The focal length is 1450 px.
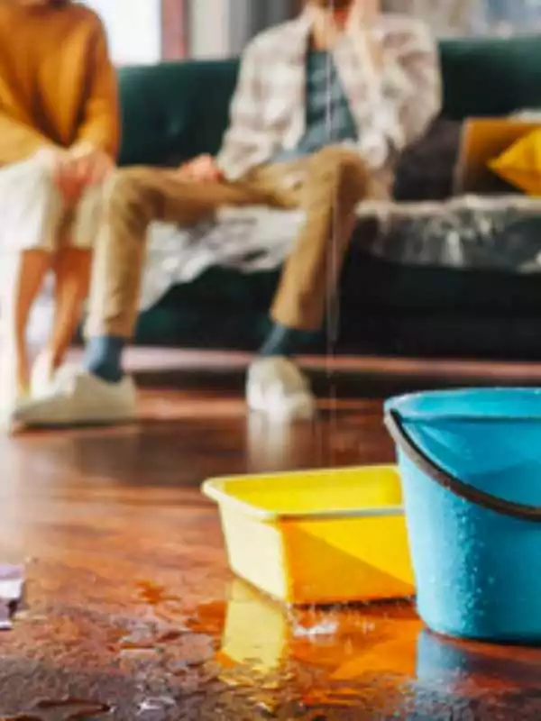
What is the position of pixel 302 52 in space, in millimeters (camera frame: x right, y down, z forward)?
(68, -650, 3066)

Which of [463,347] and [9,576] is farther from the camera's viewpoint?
[463,347]

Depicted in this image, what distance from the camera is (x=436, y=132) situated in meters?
3.16

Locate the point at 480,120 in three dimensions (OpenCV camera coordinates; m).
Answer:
(0.46, -0.52, 3.17)

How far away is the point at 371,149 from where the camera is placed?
3053 mm

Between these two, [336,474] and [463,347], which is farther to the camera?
[463,347]

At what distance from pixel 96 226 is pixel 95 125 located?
0.24 metres

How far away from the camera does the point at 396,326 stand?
3.01m

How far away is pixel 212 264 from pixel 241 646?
6.06ft

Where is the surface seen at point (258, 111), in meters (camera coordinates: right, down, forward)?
(-0.03, -0.53, 3.12)

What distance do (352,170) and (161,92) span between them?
19.5 inches

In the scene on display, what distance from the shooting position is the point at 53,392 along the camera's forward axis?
111 inches

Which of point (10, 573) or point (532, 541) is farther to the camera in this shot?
point (10, 573)

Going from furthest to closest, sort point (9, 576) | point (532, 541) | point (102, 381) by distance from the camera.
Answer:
point (102, 381)
point (9, 576)
point (532, 541)

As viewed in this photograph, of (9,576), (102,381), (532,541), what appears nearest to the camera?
(532,541)

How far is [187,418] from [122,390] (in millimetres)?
181

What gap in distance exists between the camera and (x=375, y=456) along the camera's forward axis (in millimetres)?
2371

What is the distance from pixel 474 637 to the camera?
1.29 metres

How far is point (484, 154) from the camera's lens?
10.3 feet

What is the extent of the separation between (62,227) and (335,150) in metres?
0.59

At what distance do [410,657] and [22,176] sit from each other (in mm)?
1946

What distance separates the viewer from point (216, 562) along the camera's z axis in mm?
1604

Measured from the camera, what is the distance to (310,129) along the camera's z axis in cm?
306
